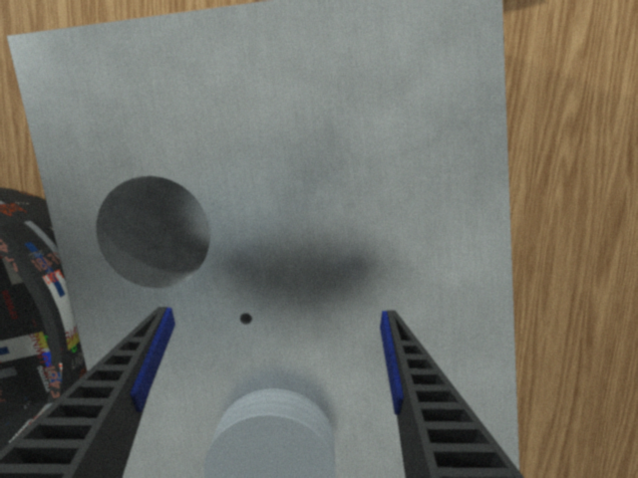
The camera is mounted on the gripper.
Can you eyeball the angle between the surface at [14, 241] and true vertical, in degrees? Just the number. 2
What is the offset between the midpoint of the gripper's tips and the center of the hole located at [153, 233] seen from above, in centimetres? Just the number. 5.6
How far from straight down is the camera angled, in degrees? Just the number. 11
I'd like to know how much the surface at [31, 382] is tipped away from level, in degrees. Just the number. 0
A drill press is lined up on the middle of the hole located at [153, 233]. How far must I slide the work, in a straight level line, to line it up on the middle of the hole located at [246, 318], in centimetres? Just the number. 5.0
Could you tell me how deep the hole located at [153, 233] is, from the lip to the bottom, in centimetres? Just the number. 6.8
